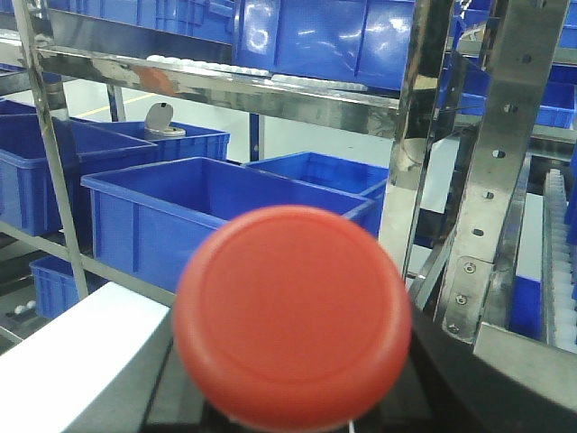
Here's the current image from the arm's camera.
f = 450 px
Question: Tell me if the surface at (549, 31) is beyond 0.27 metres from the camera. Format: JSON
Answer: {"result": true}

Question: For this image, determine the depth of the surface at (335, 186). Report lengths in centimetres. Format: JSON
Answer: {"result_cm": 139.9}

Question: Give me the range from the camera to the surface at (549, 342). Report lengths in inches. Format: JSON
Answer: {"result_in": 18.6}

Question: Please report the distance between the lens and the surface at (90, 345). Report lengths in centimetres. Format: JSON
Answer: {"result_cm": 63.4}

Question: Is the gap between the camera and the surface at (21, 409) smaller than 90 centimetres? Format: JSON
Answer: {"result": true}

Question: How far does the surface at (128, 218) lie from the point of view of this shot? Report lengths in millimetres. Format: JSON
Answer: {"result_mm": 810}

